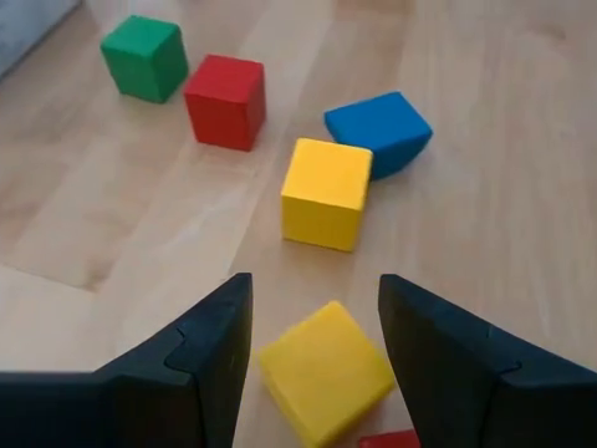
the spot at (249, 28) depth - 0.26 m
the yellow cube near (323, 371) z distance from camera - 0.11 m
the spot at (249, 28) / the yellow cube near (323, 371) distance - 0.23 m
